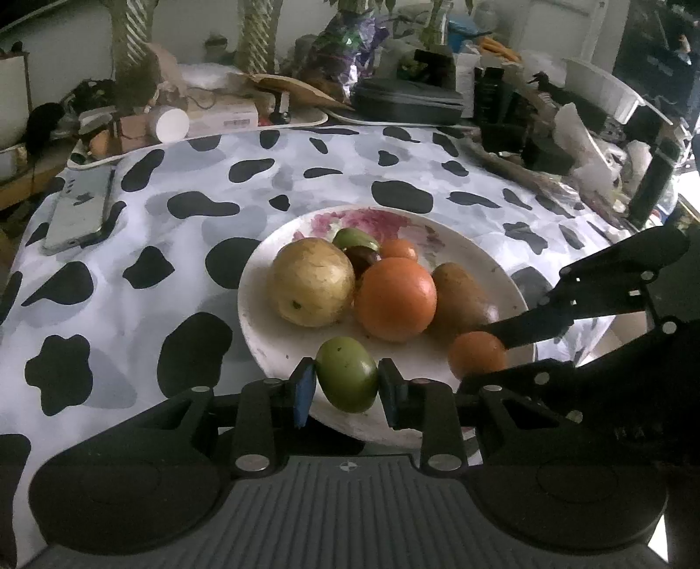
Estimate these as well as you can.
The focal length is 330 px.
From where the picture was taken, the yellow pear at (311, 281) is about 7 inches away.
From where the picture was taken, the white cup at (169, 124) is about 14 inches away.
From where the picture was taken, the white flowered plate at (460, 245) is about 11 inches away.
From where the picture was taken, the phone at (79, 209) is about 10 inches away.
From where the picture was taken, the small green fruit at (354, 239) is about 10 inches away.
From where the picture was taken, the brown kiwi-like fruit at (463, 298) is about 8 inches away.
